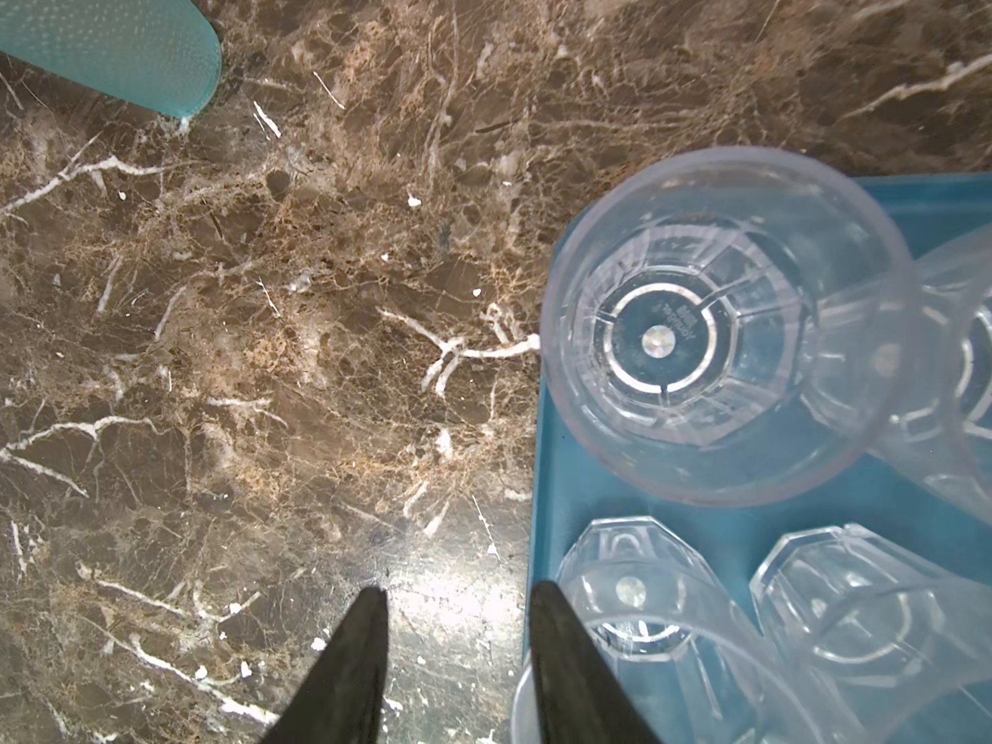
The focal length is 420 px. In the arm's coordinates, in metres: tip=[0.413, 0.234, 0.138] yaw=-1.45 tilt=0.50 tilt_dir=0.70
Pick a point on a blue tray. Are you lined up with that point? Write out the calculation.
Blue tray: pixel (937, 208)
Going straight down, the gripper lands at: (529, 463)
Offset right in the picture ≈ 0.154 m
Offset up in the picture ≈ 0.106 m
Picture right, in the arm's axes = (cos(yaw), sin(yaw)) = (cos(-1.45), sin(-1.45)) = (0.121, -0.993)
Picture up, in the arm's axes = (-sin(yaw), cos(yaw)) = (0.993, 0.121)
Move = offset right * picture right + offset up * picture up = 0.154 * (0.121, -0.993) + 0.106 * (0.993, 0.121) = (0.124, -0.140) m
Target = tip + move = (0.413, 0.234) + (0.124, -0.140) = (0.537, 0.094) m
Distance to move = sqrt(0.124^2 + (-0.140)^2) = 0.187 m
Lined up (within 0.02 m)? 0.187 >= 0.02, so no
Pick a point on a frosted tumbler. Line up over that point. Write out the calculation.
Frosted tumbler: pixel (730, 305)
Going straight down, the gripper lands at: (529, 463)
Offset right in the picture ≈ 0.084 m
Offset up in the picture ≈ 0.072 m
Picture right, in the arm's axes = (cos(yaw), sin(yaw)) = (cos(-1.45), sin(-1.45)) = (0.121, -0.993)
Picture up, in the arm's axes = (-sin(yaw), cos(yaw)) = (0.993, 0.121)
Move = offset right * picture right + offset up * picture up = 0.084 * (0.121, -0.993) + 0.072 * (0.993, 0.121) = (0.082, -0.075) m
Target = tip + move = (0.413, 0.234) + (0.082, -0.075) = (0.495, 0.159) m
Distance to move = sqrt(0.082^2 + (-0.075)^2) = 0.111 m
Lined up to begin with (within 0.02 m)? 0.111 >= 0.02, so no
